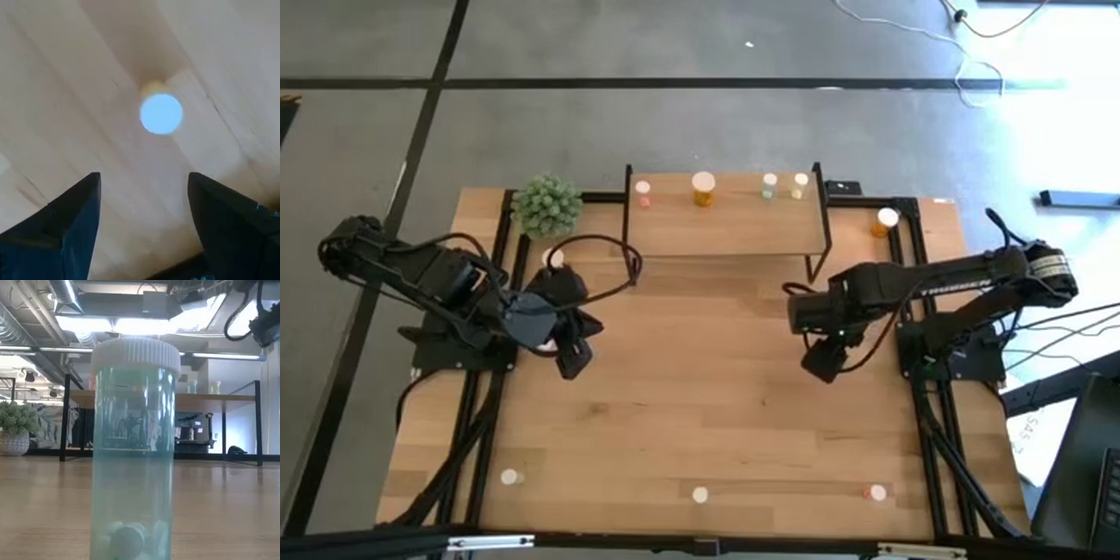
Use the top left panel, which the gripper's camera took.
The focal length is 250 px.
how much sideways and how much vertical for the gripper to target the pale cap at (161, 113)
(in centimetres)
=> right 1.2, up 1.5
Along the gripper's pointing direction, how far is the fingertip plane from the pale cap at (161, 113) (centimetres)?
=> 5.6
